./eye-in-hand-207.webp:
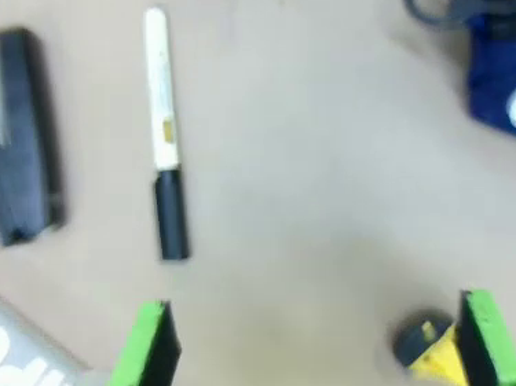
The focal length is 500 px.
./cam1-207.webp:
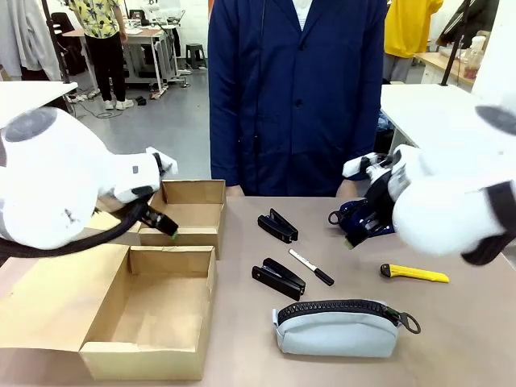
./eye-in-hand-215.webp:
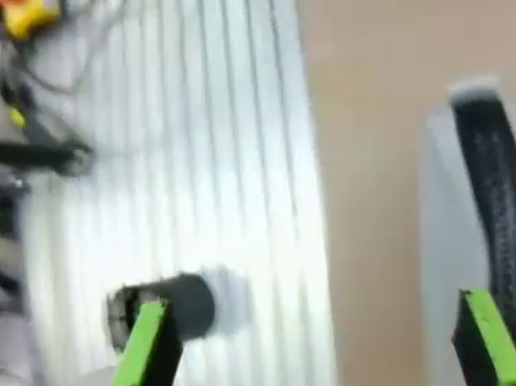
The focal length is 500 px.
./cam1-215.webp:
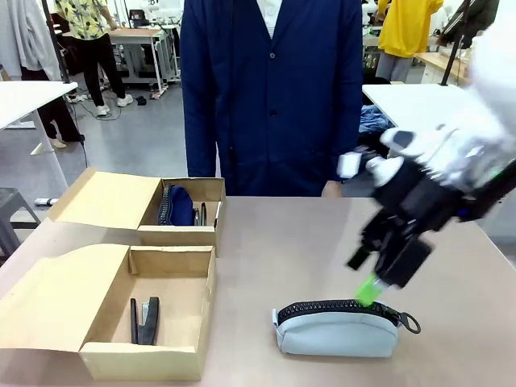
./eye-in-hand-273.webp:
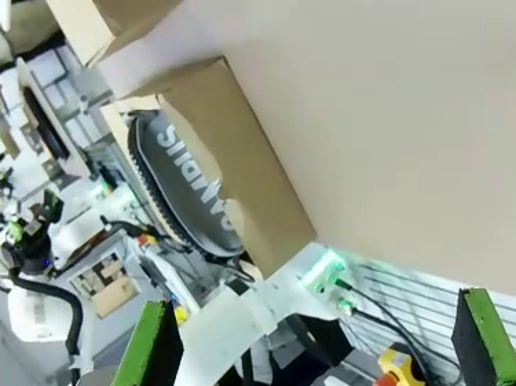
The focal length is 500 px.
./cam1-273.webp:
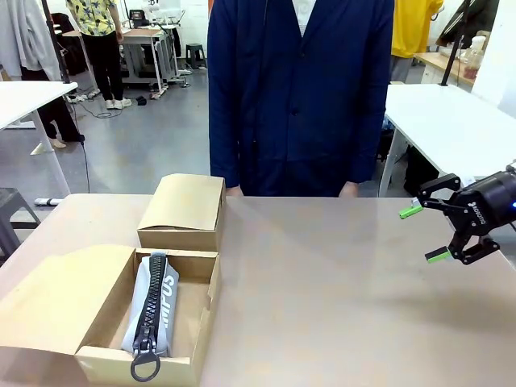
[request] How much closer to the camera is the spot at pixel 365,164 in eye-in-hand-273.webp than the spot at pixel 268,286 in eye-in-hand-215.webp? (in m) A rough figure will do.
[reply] 0.11
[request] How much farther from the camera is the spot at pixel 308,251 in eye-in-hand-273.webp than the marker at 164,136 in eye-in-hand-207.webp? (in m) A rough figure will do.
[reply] 0.63
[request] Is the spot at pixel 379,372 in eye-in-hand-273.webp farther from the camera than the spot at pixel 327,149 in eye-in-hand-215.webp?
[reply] Yes.
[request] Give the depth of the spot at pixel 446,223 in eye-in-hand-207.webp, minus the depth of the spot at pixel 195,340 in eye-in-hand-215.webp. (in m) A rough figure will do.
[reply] -0.30
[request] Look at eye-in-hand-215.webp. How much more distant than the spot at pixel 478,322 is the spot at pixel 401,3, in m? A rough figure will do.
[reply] 0.22
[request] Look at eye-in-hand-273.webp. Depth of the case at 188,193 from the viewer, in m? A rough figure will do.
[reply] 0.60
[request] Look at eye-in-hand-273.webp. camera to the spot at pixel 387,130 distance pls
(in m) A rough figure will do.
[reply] 0.37
